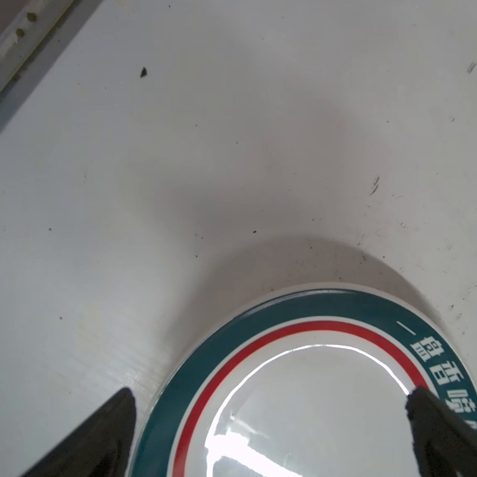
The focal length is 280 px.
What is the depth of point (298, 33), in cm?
17.1
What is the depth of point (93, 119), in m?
0.152
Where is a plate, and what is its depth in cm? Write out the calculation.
Pixel: (279, 413)
Endpoints: (162, 389), (475, 389)
Size in the image = 475 - 162 = 313 px
Real size ≈ 17.2 cm
Depth = focal length × real size / size in the image = 280 × 17.2 / 313 = 15.4 cm
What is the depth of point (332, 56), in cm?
17.4
